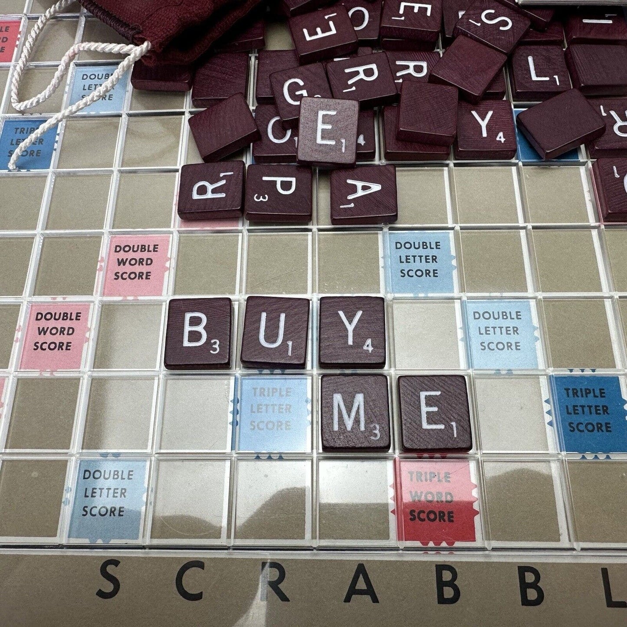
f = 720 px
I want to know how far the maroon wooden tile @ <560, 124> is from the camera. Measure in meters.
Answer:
Around 0.218 meters.
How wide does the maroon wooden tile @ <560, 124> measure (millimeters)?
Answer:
Looks like 17 millimeters.
